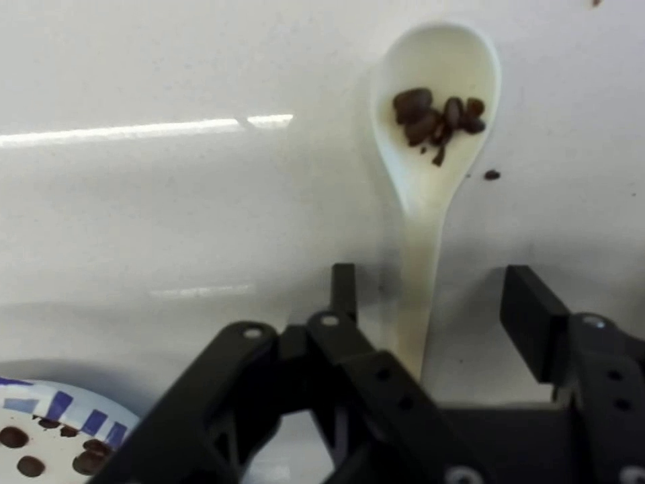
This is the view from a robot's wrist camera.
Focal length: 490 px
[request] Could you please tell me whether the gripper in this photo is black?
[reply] Yes, it is black.
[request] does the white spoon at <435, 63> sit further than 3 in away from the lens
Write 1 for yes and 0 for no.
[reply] 1
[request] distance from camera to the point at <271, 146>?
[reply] approx. 6.1 in
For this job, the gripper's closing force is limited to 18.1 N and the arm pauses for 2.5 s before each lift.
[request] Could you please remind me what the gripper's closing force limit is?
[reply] 18.1 N
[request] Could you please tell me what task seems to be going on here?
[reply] Scooping or moving dark brown pieces with a spoon
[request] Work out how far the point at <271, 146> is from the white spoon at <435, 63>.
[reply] approx. 2.1 in
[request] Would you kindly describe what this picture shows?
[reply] A white spoon holding small dark brown pieces lies on a shiny white surface near a black gripper, with part of a white and blue patterned dish holding more brown pieces at the lower left.
